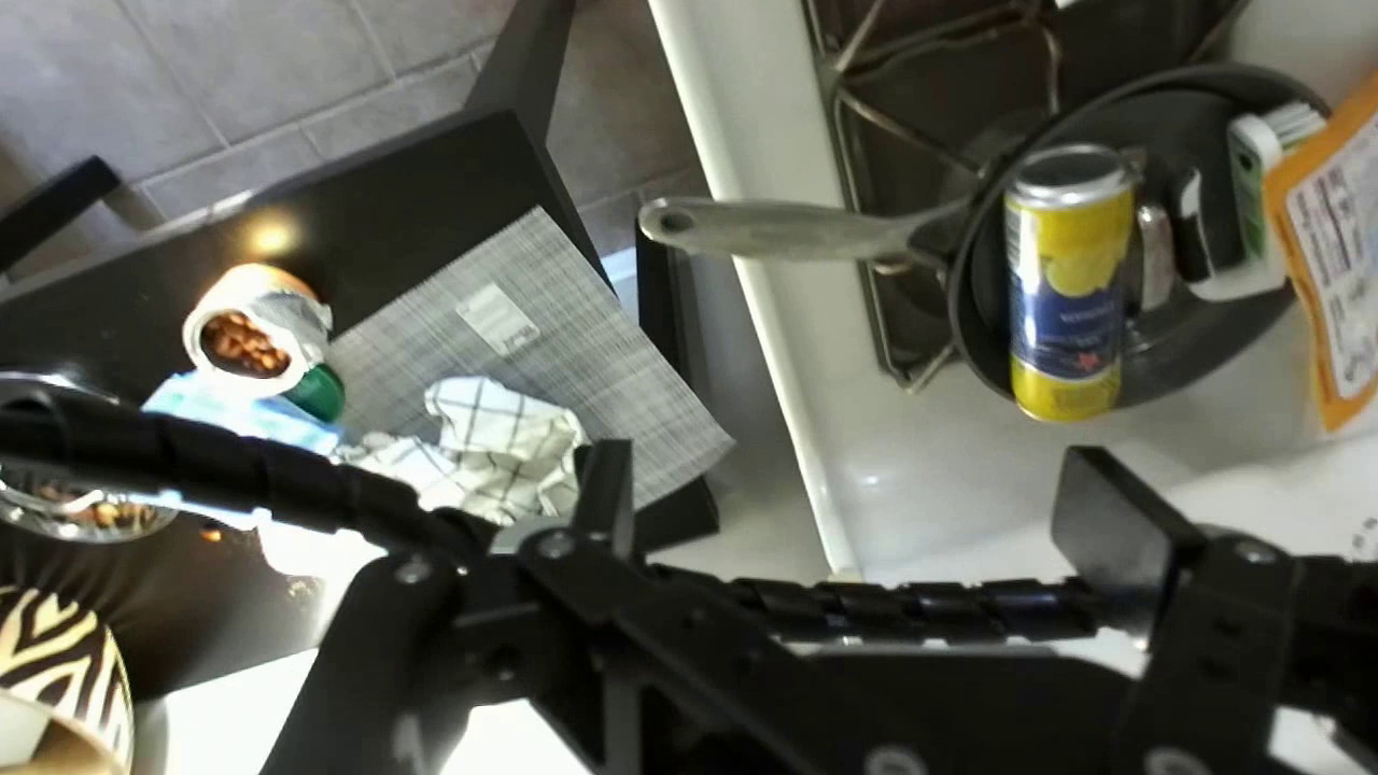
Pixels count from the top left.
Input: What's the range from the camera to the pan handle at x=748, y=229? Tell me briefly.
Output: Looks like 351 mm.
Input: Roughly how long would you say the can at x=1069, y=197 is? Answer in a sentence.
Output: I make the can at x=1069, y=197 about 146 mm.
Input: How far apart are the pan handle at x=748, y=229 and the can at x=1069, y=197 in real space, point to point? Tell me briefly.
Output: Best guess: 148 mm.
